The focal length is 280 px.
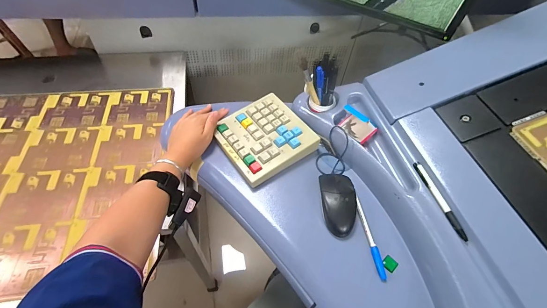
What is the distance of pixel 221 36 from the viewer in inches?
34.94

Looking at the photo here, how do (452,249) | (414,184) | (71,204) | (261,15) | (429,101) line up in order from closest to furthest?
(452,249), (414,184), (429,101), (71,204), (261,15)

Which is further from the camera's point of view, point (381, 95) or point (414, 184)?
point (381, 95)

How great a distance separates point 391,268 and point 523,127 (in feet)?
0.985

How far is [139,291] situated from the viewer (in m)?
0.311

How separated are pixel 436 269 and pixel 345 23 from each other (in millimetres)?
793

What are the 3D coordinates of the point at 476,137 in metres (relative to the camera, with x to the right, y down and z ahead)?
(0.326, -0.026, 0.443)

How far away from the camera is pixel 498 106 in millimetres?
454

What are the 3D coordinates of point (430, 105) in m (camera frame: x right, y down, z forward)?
(0.283, -0.086, 0.496)

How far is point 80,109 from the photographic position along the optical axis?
70.5 cm

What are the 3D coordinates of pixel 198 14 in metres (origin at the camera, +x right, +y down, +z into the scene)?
(-0.207, -0.389, 0.780)

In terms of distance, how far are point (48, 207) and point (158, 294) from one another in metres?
0.578

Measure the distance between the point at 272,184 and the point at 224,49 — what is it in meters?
0.609

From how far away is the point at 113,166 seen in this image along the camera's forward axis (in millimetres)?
614

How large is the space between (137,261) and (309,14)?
809 mm

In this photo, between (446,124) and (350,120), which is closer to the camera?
(446,124)

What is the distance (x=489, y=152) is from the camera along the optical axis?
16.66 inches

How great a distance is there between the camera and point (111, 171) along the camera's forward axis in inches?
24.00

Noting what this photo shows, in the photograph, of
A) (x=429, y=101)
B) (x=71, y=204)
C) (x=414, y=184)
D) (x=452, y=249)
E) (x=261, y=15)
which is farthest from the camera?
(x=261, y=15)

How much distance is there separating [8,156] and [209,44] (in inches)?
23.22

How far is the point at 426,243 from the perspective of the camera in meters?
0.424

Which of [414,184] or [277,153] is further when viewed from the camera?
[277,153]

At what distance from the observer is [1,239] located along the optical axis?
503 millimetres
